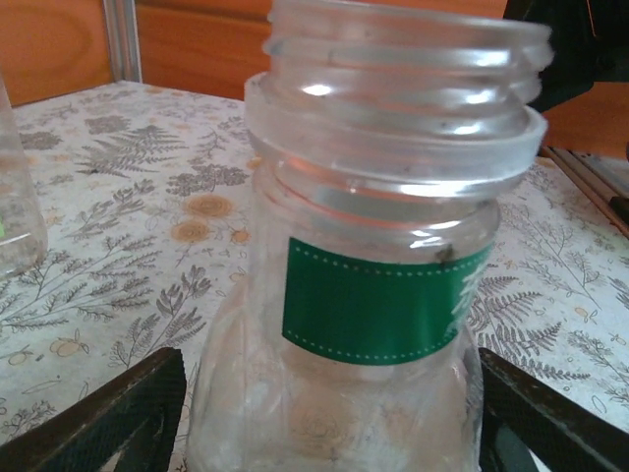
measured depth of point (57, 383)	170 millimeters
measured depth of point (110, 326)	201 millimeters
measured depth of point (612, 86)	565 millimeters
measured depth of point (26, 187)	216 millimeters
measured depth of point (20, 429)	152 millimeters
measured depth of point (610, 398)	202 millimeters
